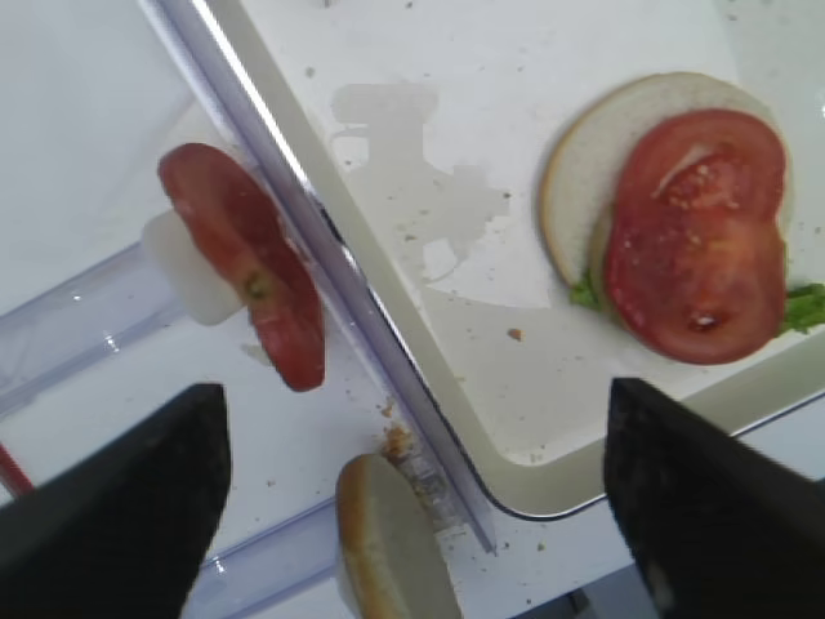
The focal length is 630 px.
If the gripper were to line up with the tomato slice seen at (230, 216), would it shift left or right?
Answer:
left
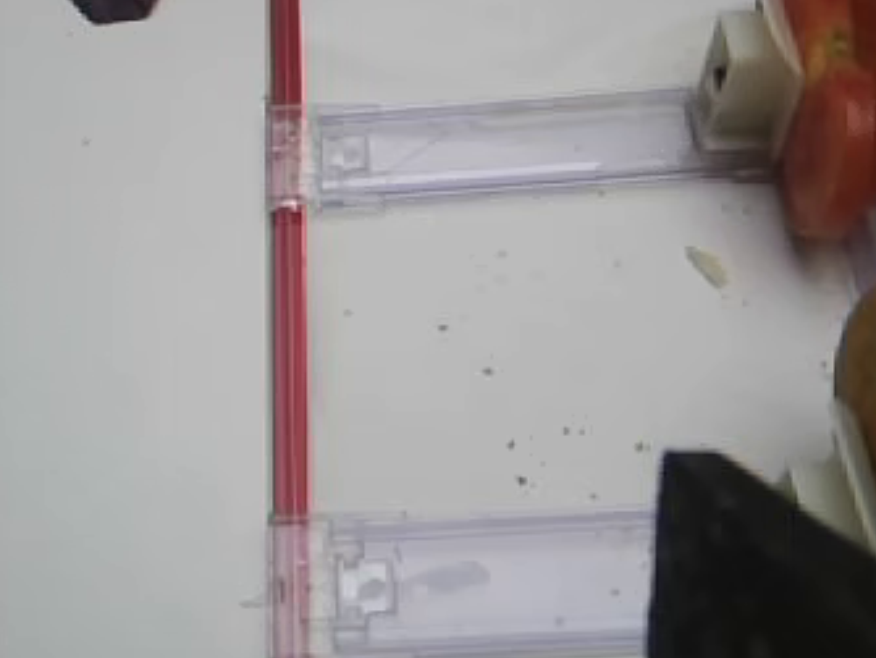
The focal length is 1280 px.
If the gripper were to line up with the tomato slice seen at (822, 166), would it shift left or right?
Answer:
right
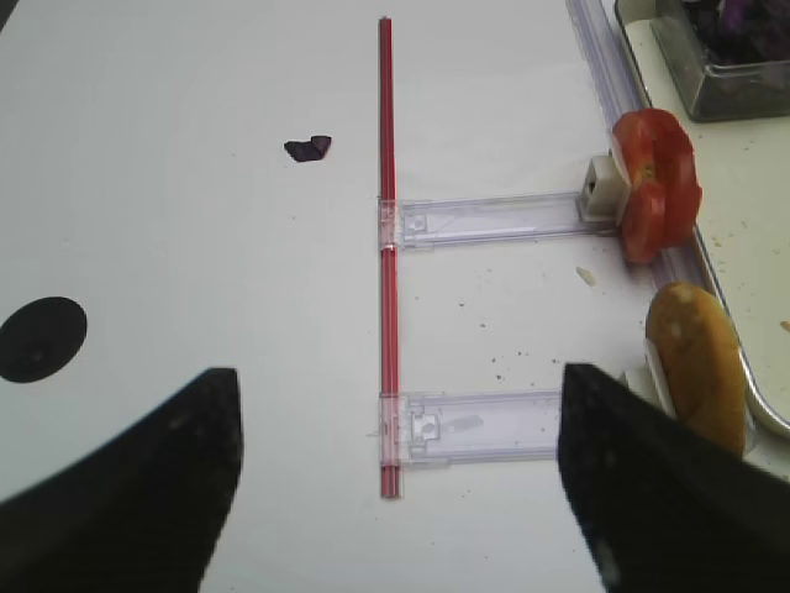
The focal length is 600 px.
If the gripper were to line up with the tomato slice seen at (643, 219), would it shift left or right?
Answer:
right
